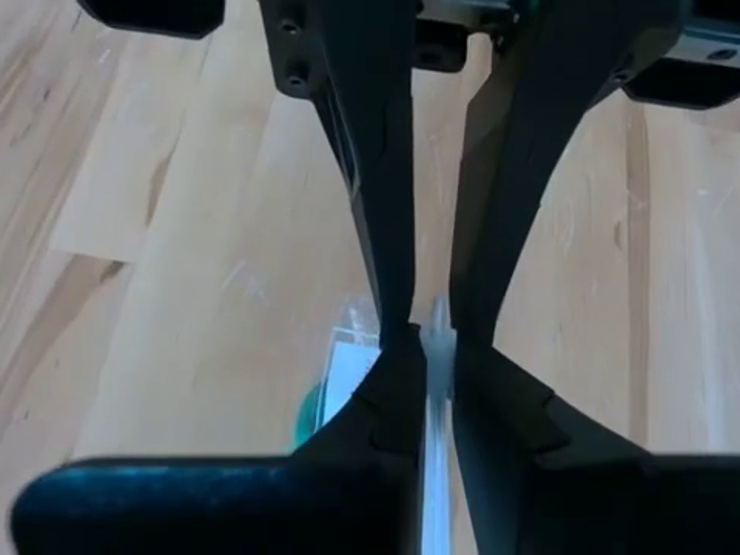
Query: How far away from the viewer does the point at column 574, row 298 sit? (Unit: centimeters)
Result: roughly 27.0 centimeters
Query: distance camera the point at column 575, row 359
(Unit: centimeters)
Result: roughly 25.8 centimeters
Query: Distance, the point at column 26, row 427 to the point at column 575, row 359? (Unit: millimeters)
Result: roughly 260 millimeters
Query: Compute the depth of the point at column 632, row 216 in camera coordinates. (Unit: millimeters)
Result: roughly 290 millimeters
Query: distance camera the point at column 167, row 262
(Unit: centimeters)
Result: roughly 25.4 centimeters
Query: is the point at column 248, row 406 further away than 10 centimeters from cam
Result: yes
